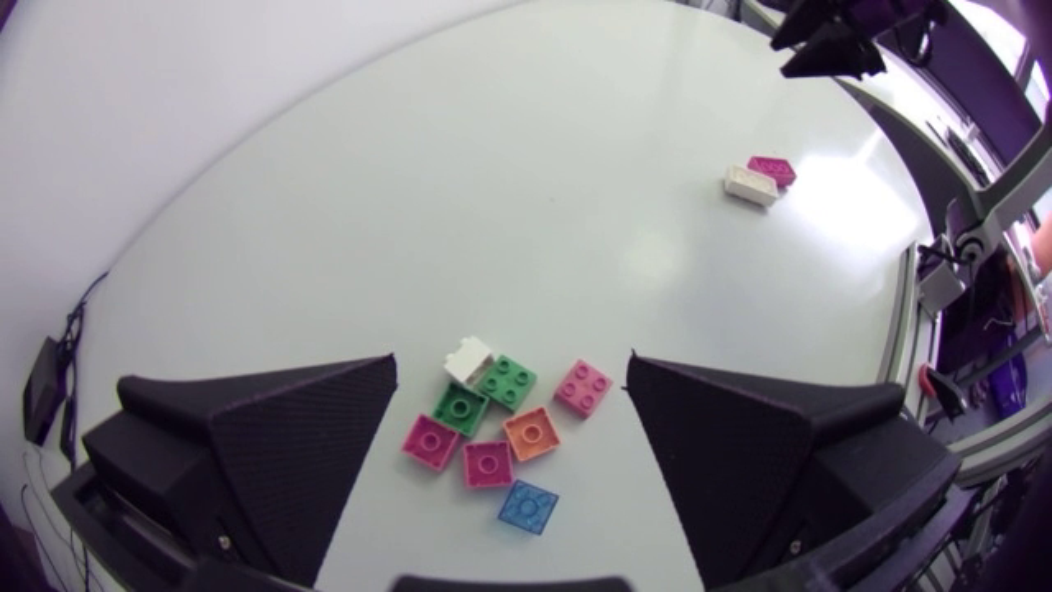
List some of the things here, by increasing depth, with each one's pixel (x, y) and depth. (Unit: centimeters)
1. blue toy brick: [528, 507], 21.2 cm
2. pink toy brick: [487, 464], 23.2 cm
3. pink toy brick: [428, 441], 24.3 cm
4. orange toy brick: [531, 433], 24.3 cm
5. pink toy brick: [584, 387], 25.5 cm
6. green toy brick: [459, 408], 25.7 cm
7. white toy brick: [472, 359], 25.9 cm
8. green toy brick: [505, 382], 26.0 cm
9. white toy brick: [743, 183], 34.8 cm
10. pink toy brick: [781, 171], 35.9 cm

